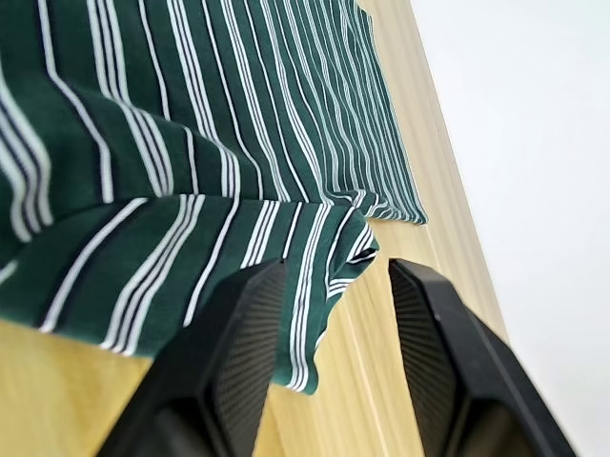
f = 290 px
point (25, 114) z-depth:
0.096 m.
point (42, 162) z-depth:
0.098 m.
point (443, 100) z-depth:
0.668 m.
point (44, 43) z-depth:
0.109 m.
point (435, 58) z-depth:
0.667 m.
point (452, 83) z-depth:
0.660 m.
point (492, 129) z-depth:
0.634 m.
